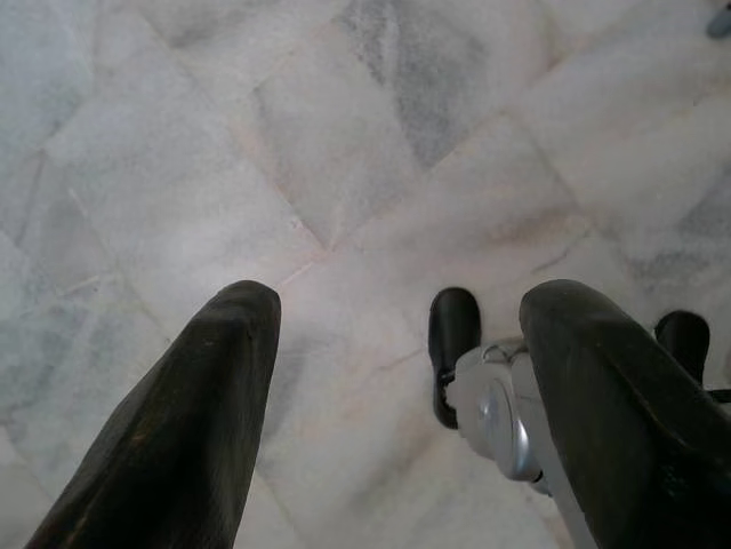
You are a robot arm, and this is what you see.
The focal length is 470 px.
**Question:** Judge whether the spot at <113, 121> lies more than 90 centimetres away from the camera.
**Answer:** No.

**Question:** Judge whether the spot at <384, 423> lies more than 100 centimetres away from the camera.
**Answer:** No.

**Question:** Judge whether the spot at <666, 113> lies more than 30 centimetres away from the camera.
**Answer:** Yes.

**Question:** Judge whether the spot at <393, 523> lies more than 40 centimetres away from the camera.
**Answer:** Yes.

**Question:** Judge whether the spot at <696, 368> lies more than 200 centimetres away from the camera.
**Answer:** No.

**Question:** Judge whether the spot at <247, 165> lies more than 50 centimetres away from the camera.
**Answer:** Yes.

